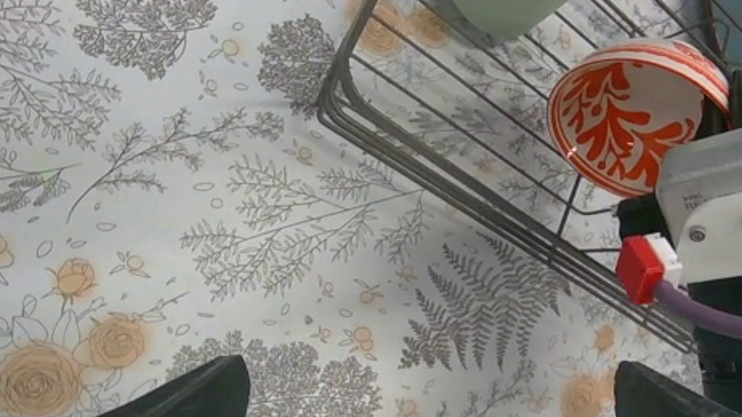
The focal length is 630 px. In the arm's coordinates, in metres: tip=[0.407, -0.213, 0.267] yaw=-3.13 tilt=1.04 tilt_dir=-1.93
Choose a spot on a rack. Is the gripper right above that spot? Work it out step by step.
Rack: pixel (438, 100)
Spot straight below the gripper: (207, 348)
Gap right in the image ≈ 0.145 m
Gap up in the image ≈ 0.168 m
Image right, in the arm's axes = (cos(yaw), sin(yaw)) = (cos(-3.13), sin(-3.13)) = (-1.000, -0.012)
Image up, in the arm's axes = (-sin(yaw), cos(yaw)) = (0.012, -1.000)
Move = gap right * image right + gap up * image up = 0.145 * (-1.000, -0.012) + 0.168 * (0.012, -1.000) = (-0.143, -0.170) m
Goal = tip + move = (0.407, -0.213) + (-0.143, -0.170) = (0.264, -0.383) m
Length of the move = sqrt((-0.143)^2 + (-0.170)^2) = 0.222 m
Lined up (within 0.02 m)? 0.222 >= 0.02, so no
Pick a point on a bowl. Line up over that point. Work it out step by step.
Bowl: pixel (627, 103)
Spot straight below the gripper: (207, 348)
Gap right in the image ≈ 0.234 m
Gap up in the image ≈ 0.157 m
Image right, in the arm's axes = (cos(yaw), sin(yaw)) = (cos(-3.13), sin(-3.13)) = (-1.000, -0.012)
Image up, in the arm's axes = (-sin(yaw), cos(yaw)) = (0.012, -1.000)
Move = gap right * image right + gap up * image up = 0.234 * (-1.000, -0.012) + 0.157 * (0.012, -1.000) = (-0.232, -0.160) m
Goal = tip + move = (0.407, -0.213) + (-0.232, -0.160) = (0.175, -0.373) m
Length of the move = sqrt((-0.232)^2 + (-0.160)^2) = 0.282 m
Lined up before the move (within 0.02 m)? 0.282 >= 0.02, so no
